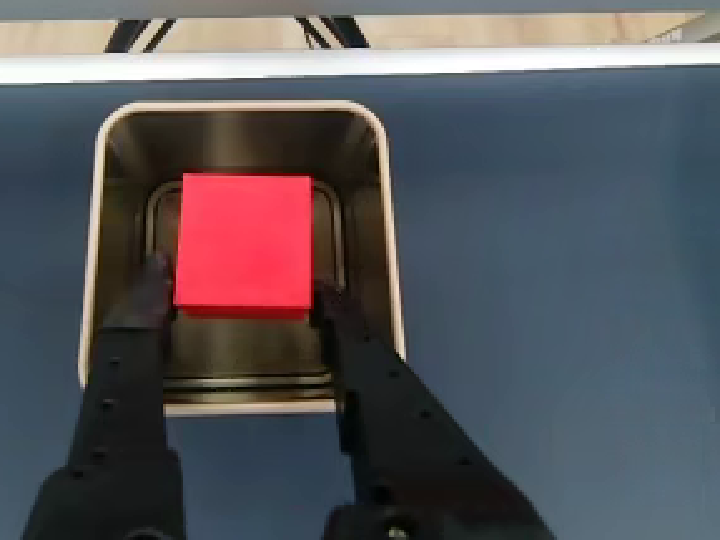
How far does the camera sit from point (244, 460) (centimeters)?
About 22.3 cm.
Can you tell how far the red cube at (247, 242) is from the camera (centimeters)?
Estimated at 15.0 cm.
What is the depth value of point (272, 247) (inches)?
Looks like 5.9 in.
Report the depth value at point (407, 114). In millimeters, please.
I'd say 244 mm.
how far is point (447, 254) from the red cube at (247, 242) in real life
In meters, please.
Somewhere around 0.111 m.
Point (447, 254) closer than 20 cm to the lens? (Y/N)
N
